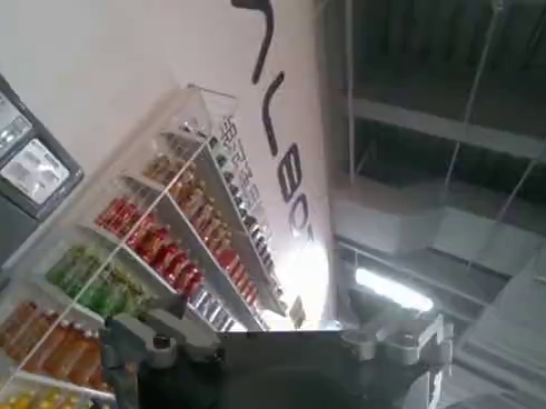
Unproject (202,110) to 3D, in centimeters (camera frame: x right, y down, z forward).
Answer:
(-39.8, -52.8, 206.9)

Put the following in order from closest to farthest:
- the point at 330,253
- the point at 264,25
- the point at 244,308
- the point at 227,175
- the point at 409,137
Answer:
1. the point at 227,175
2. the point at 264,25
3. the point at 244,308
4. the point at 409,137
5. the point at 330,253

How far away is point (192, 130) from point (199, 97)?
18.4 cm

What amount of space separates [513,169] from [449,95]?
1237 mm

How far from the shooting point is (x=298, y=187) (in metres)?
3.98

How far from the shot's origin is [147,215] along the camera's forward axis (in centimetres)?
187.1

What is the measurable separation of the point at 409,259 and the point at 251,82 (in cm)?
429.5

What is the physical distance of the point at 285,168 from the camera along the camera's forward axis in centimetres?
353.5

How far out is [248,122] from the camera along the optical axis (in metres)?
2.72

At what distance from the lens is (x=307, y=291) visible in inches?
226.51

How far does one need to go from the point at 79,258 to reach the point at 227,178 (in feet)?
2.86

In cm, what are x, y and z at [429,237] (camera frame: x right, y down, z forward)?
(215.8, 45.6, 518.4)

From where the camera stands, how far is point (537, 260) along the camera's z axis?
4.04m

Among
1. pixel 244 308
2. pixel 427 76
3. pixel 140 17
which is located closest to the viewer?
pixel 140 17

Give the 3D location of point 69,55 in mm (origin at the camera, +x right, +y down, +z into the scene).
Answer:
(-816, -598, 1434)

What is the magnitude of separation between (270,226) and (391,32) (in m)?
2.29

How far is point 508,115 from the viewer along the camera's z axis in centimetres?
326.2

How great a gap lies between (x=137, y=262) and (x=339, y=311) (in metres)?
6.59

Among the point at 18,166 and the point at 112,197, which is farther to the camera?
the point at 112,197

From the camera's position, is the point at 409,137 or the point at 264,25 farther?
the point at 409,137

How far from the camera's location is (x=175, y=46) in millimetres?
1874

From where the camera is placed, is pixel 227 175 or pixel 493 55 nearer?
pixel 227 175

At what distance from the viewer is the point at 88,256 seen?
1.70 m
